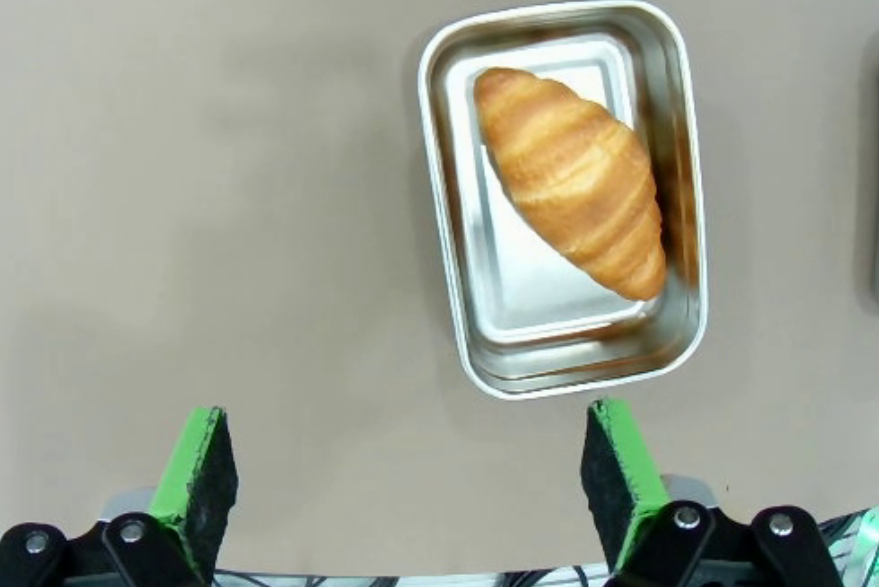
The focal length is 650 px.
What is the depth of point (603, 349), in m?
0.348
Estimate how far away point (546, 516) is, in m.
0.390
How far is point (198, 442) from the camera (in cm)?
11.8
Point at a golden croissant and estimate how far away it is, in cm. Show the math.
Pixel: (573, 167)
Edges: (535, 228), (618, 122)
Size in the image = √((618 - 535)² + (228 - 122)²) = 135 px
Actual size ≈ 6.6 cm
Depth = focal length × actual size / size in the image = 650 × 6.6 / 135 = 31.8 cm
